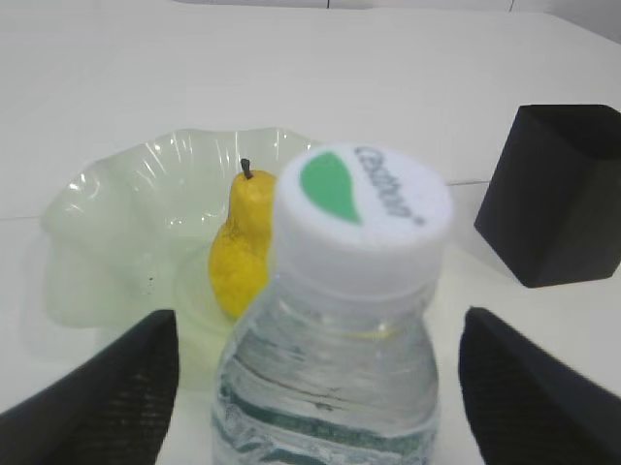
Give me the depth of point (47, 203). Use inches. 14.1 in
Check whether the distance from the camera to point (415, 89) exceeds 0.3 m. yes
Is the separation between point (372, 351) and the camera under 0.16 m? yes
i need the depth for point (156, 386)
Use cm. 10.2 cm
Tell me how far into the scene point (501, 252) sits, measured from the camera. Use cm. 35.2 cm
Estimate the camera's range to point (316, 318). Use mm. 87 mm
